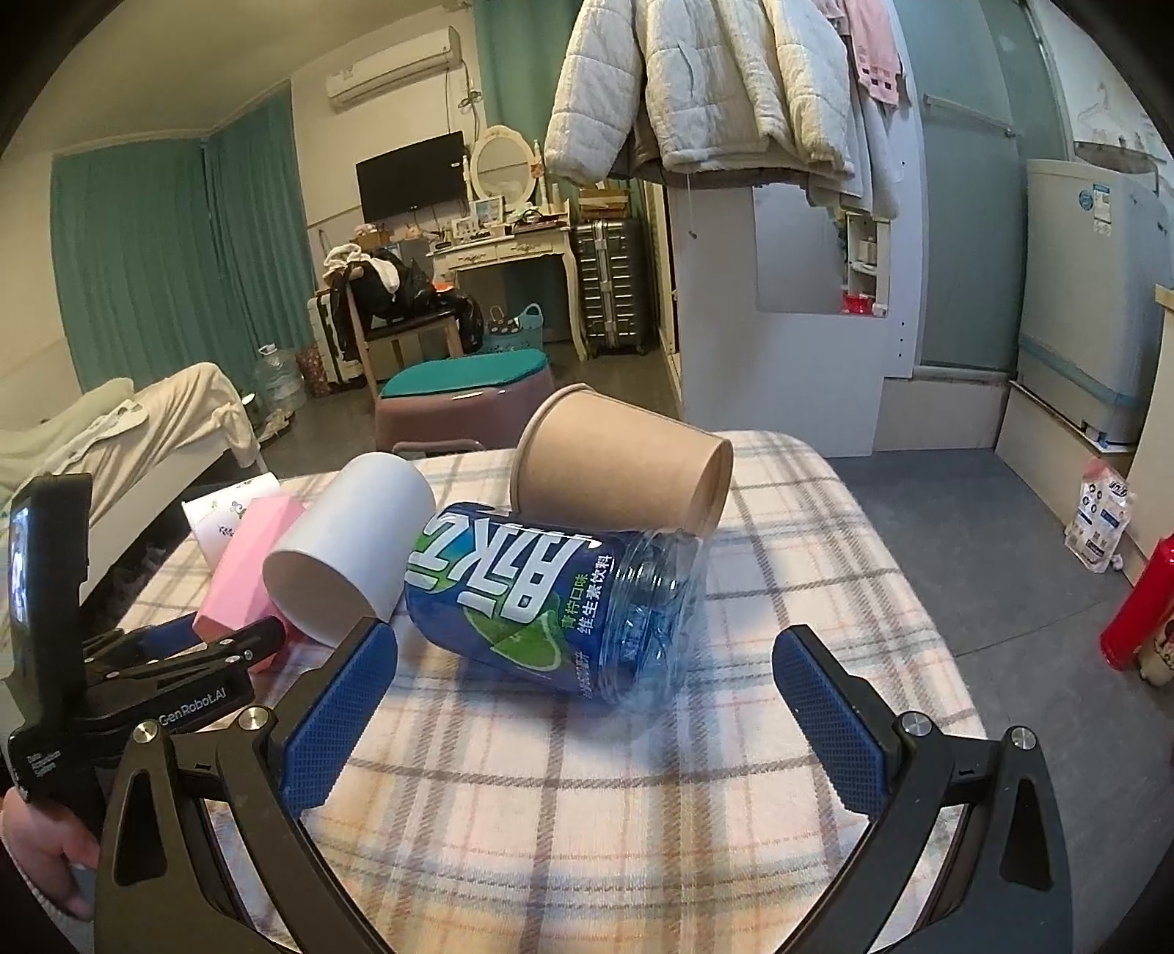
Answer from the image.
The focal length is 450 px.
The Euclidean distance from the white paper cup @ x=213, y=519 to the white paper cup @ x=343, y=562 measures 16.2 cm.
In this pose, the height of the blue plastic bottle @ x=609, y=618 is 6.8 cm.
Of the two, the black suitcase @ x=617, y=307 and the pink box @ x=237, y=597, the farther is the black suitcase.
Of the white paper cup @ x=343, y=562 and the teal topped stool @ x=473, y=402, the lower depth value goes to the white paper cup.
